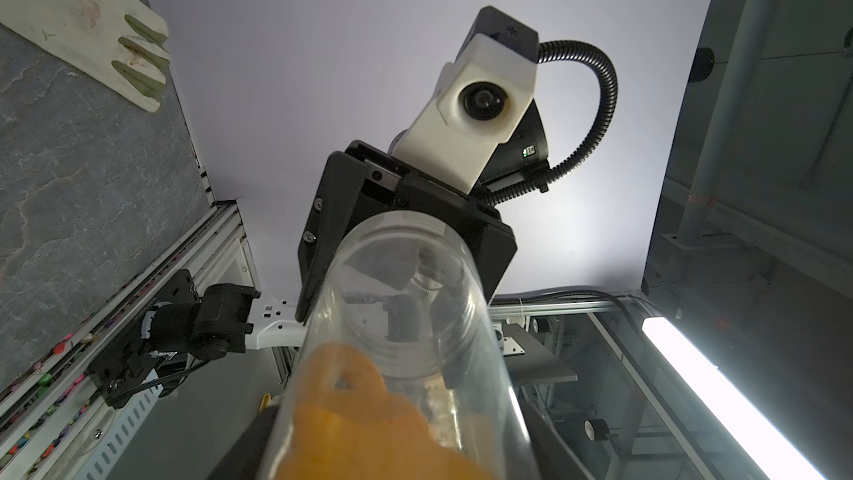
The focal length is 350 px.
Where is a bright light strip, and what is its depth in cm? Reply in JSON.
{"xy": [742, 420], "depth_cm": 52.4}
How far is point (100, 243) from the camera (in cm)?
40.9
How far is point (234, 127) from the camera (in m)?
0.660
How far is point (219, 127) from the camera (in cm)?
65.8
